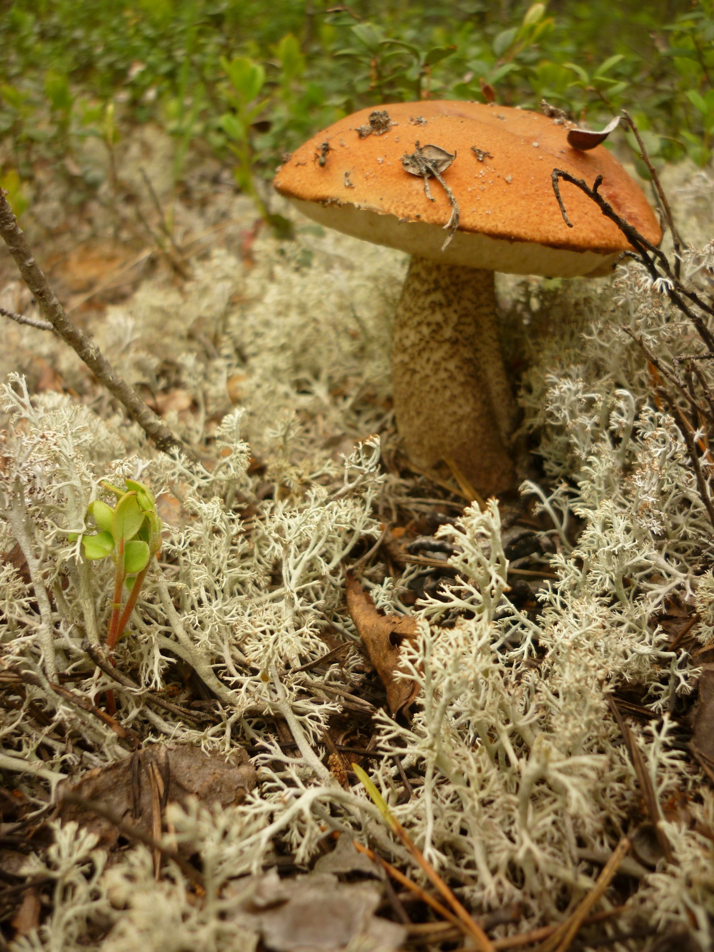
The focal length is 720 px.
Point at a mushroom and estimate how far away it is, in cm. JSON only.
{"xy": [466, 263], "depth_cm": 20.3}
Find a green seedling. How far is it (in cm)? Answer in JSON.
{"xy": [124, 546], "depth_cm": 15.5}
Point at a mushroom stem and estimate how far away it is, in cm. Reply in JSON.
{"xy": [453, 375], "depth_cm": 23.8}
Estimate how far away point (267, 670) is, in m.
0.164
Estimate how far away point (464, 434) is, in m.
0.242
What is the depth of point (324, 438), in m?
0.255
